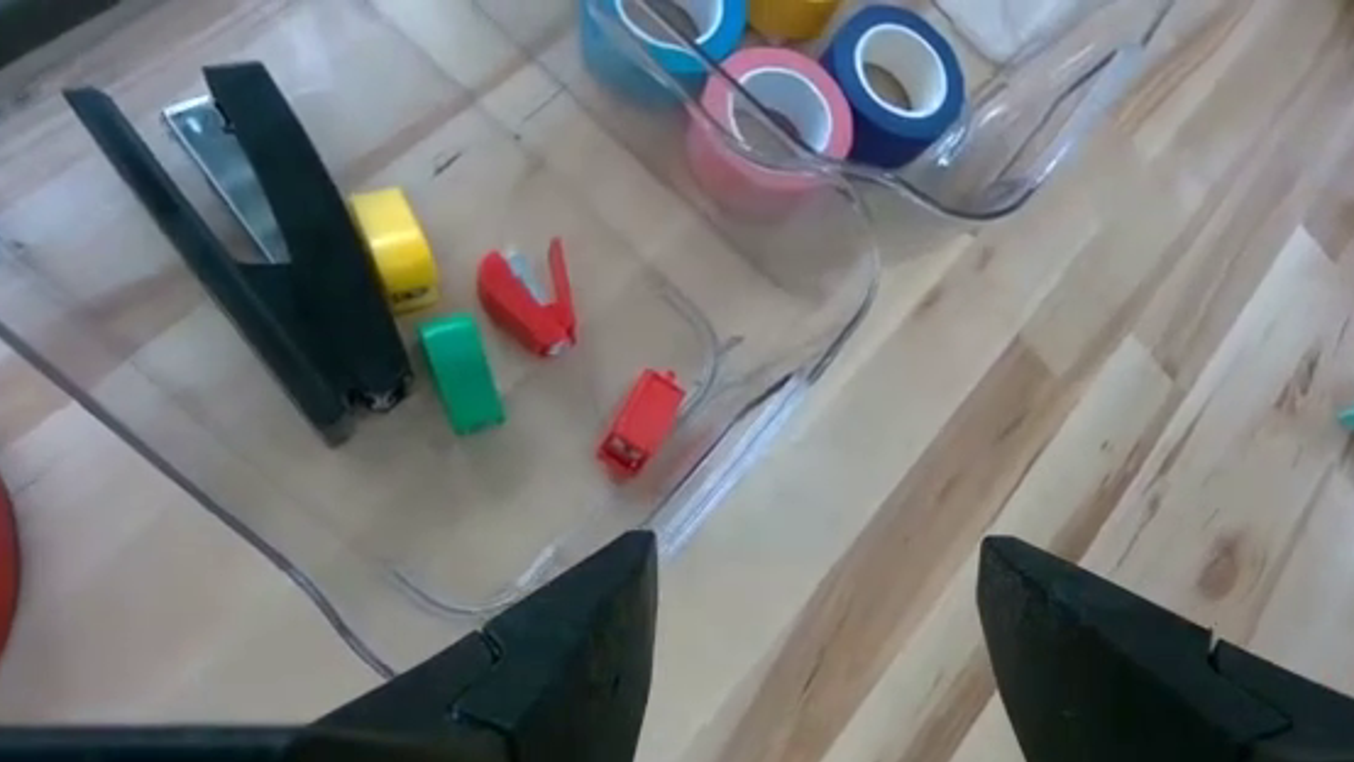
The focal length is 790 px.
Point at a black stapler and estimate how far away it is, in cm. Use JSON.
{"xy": [272, 233], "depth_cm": 24.5}
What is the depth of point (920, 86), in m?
0.341
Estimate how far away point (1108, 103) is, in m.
0.413
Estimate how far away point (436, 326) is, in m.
0.260
